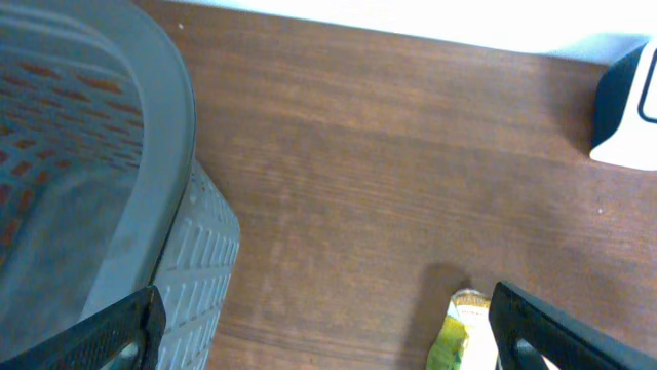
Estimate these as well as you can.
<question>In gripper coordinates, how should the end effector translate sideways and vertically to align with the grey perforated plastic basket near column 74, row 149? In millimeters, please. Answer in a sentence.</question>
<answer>You'd move 270 millimeters to the left and 47 millimeters down.</answer>
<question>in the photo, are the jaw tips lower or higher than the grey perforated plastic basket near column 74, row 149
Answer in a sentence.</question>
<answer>In the photo, the jaw tips appear lower than the grey perforated plastic basket near column 74, row 149.</answer>
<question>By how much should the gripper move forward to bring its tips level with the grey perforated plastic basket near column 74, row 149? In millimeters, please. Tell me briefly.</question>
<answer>About 259 millimeters.</answer>
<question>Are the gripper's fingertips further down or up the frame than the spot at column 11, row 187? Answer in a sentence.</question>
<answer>In the frame, the gripper's fingertips appear further down.</answer>
